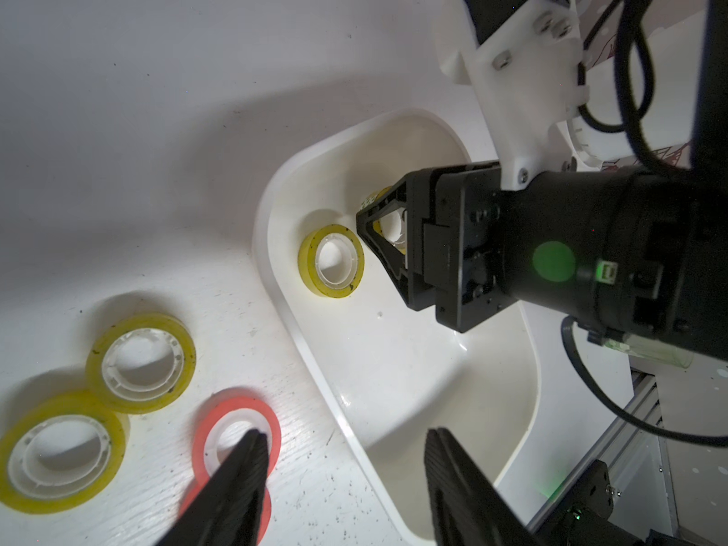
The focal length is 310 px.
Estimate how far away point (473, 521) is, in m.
0.063
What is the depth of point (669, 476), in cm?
53.6
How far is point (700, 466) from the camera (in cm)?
50.6
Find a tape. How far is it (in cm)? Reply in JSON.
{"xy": [37, 487], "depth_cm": 14.3}
